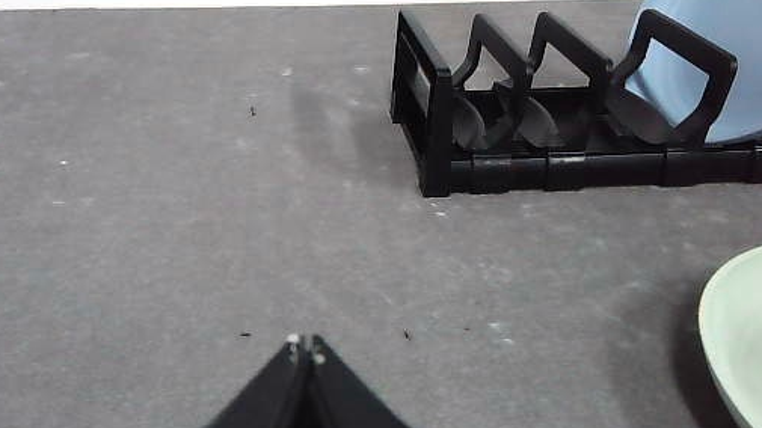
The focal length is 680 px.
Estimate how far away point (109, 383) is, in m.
0.28
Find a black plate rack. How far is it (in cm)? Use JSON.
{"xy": [513, 136], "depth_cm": 43.4}
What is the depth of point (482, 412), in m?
0.27
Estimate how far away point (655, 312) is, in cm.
32.0
